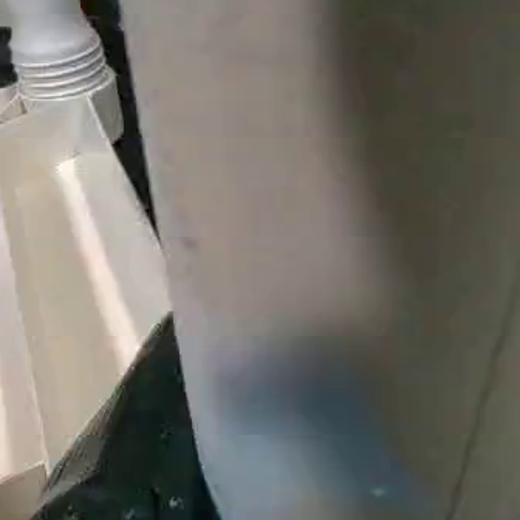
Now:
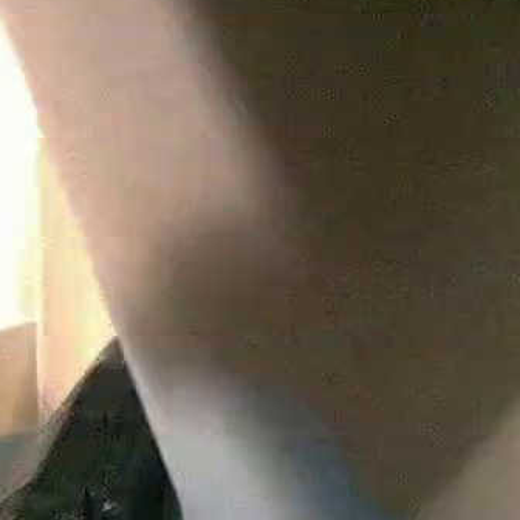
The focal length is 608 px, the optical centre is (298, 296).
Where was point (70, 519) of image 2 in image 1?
on the gripper
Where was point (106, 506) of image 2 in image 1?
on the gripper
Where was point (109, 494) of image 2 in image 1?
on the gripper
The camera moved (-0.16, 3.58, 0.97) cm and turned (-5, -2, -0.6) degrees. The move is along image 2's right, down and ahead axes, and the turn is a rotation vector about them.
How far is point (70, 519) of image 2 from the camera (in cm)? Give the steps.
Match in image 1: it moves with the camera, so can't triangulate
Estimated depth: about 6.6 cm
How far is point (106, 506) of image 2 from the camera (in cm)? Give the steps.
Match in image 1: it moves with the camera, so can't triangulate
Estimated depth: about 6.9 cm
